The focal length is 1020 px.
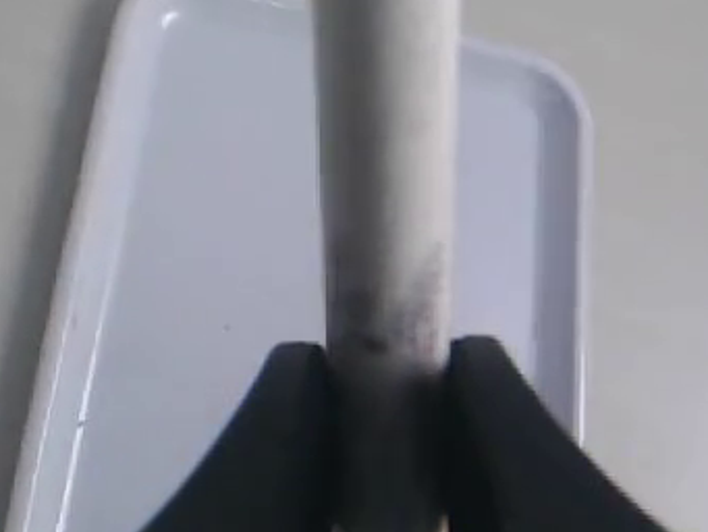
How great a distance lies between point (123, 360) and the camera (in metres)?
0.336

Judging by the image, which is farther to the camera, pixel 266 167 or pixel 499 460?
pixel 266 167

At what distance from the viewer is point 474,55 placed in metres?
0.403

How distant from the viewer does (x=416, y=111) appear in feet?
0.288

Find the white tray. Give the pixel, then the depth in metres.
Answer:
(183, 260), 0.348 metres

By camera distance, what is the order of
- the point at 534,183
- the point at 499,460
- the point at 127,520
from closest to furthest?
the point at 499,460 < the point at 127,520 < the point at 534,183

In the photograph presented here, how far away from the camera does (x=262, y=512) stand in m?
0.084

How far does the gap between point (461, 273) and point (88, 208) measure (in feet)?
0.449

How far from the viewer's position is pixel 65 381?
32.8 cm

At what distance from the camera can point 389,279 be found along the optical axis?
0.097m

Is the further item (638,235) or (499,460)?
(638,235)

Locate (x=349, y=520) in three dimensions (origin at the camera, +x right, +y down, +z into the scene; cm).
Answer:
(0.0, 2.6, 11.1)

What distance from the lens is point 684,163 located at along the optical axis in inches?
17.01

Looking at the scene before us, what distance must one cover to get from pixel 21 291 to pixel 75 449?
5.2 cm

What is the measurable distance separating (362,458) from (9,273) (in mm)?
248

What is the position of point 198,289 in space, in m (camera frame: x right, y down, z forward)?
(-0.052, 0.008, 0.348)

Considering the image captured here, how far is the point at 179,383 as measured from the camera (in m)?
0.341

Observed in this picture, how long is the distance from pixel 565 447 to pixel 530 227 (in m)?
0.310
